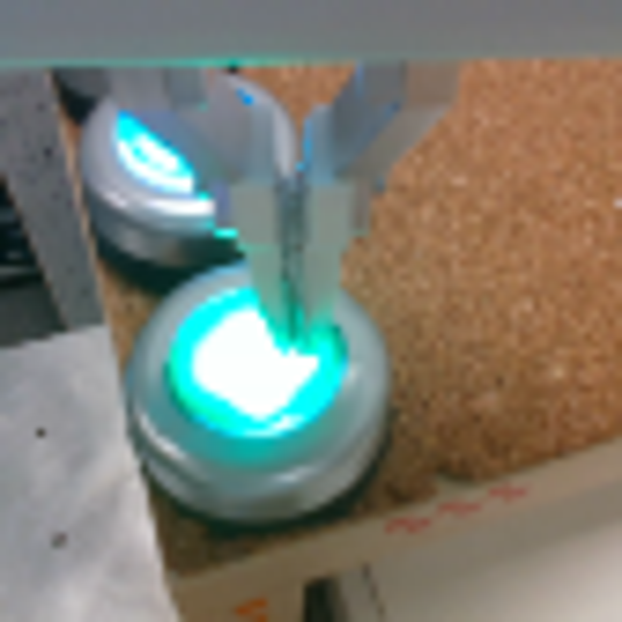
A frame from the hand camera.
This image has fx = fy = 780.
Q: Give me the depth of the spot at pixel (x=107, y=425).
A: 68.7 cm
Q: How much farther off is the spot at pixel (x=477, y=566) than the spot at pixel (x=218, y=433)?
A: 12.3 cm
Q: Looking at this photo, what's the depth of the spot at pixel (x=181, y=455)?
A: 18.3 cm
Q: Depth to the spot at pixel (x=433, y=381), please.
A: 23.0 cm
Q: Let me know the depth of the spot at pixel (x=196, y=425).
A: 18.3 cm
Q: distance from camera to the spot at pixel (x=336, y=551)?
A: 22.0 cm
